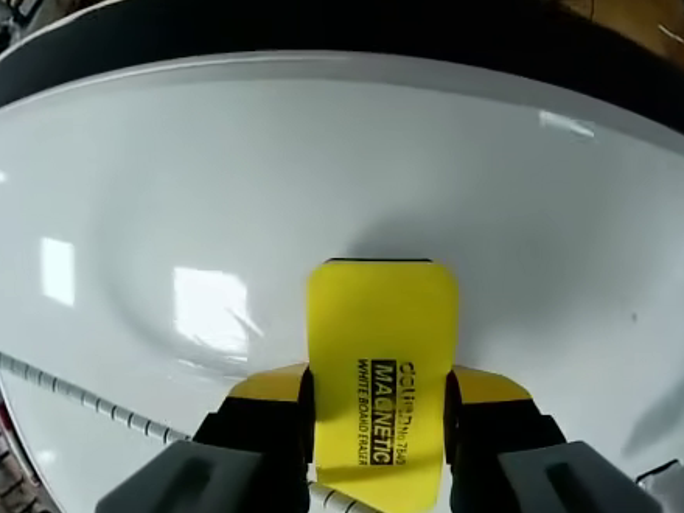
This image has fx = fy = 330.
Out of the surface at (x=448, y=293) and the surface at (x=380, y=83), closest to the camera is the surface at (x=448, y=293).
The surface at (x=221, y=209) has a depth from the camera of 15 cm.
The surface at (x=558, y=260) lies at roughly 14 cm from the camera.
The direct distance between the surface at (x=380, y=83) and the surface at (x=415, y=128) works out to 3 cm.
From where the picture was taken, the surface at (x=415, y=128) is about 14 cm away.
